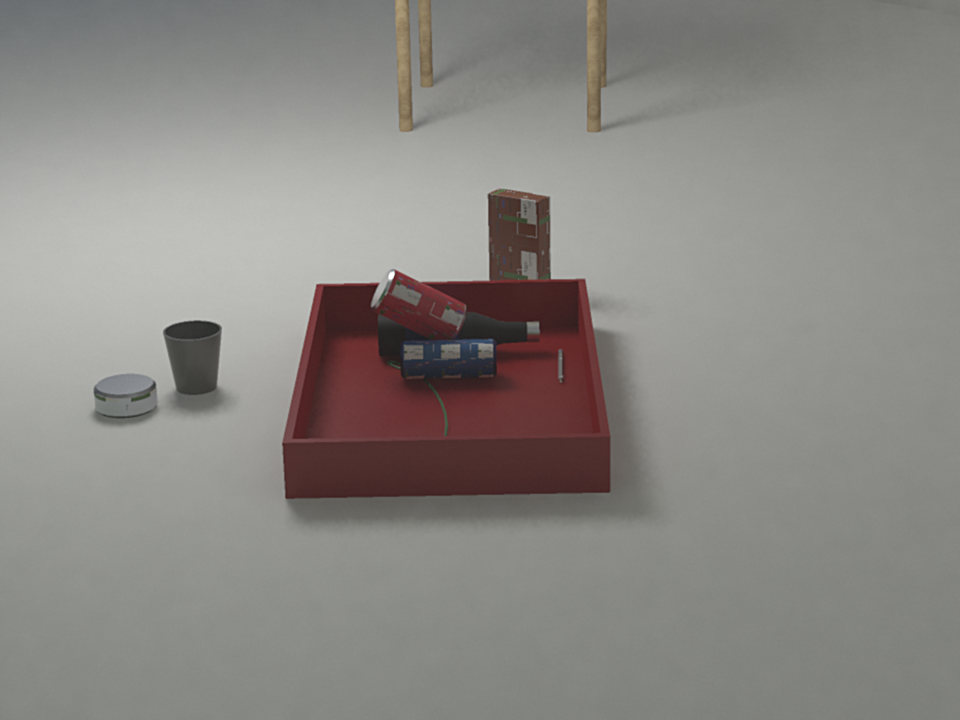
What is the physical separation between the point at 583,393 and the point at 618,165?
1168mm

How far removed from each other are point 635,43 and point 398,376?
7.226ft

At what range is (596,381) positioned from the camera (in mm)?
2711

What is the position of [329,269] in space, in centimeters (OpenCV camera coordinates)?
(-24.5, -14.8, 340.2)

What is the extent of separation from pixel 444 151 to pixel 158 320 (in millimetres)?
1038

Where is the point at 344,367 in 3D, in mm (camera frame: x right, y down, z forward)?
(-193, 11, 2977)

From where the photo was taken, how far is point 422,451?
2.55 meters

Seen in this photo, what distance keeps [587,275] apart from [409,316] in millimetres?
521

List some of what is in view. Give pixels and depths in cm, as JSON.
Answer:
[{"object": "cup", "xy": [194, 355], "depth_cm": 286.7}]

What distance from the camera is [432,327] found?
291.6cm

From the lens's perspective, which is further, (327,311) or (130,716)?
(327,311)

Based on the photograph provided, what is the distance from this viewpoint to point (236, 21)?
5.27 metres

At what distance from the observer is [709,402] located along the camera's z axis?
283.5cm

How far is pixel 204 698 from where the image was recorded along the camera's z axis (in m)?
2.12

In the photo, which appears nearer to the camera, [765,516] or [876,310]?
[765,516]

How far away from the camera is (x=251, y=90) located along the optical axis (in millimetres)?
4576

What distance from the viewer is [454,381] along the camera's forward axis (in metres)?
2.92

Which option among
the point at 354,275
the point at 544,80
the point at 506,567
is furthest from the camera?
the point at 544,80
